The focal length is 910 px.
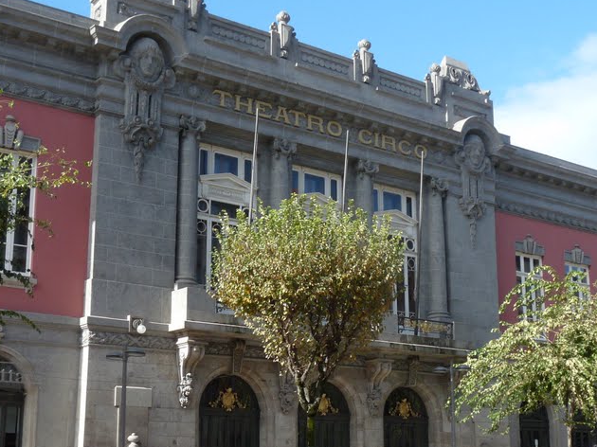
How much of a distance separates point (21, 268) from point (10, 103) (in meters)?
4.07

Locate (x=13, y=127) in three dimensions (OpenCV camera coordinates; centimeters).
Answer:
(-704, -237, 2278)

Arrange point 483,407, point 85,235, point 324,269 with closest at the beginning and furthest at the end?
point 324,269, point 85,235, point 483,407

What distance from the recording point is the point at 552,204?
34220mm

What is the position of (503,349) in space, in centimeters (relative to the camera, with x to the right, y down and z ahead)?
(567, 350, 2510)

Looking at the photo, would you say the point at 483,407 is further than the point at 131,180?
Yes

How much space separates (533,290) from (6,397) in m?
15.1

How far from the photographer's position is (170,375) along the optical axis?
2351 cm

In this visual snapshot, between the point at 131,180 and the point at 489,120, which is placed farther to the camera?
the point at 489,120

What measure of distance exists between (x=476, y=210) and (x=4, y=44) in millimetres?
15991

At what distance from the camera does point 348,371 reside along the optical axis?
87.0 ft

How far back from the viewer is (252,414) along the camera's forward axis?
2505cm

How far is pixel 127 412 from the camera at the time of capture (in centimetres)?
2245

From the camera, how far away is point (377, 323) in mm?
20579

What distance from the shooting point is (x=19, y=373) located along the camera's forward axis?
21.9 metres

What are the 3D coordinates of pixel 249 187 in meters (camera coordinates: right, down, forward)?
(-1.40, -1.05, 26.42)

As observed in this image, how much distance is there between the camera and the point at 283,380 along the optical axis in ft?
82.6

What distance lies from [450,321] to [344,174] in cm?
599

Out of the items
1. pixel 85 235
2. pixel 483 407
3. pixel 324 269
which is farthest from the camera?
pixel 483 407

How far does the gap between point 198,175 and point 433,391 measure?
1003 cm

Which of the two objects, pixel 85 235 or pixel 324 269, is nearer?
pixel 324 269

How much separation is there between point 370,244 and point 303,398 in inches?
146

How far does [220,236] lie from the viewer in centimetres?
2322
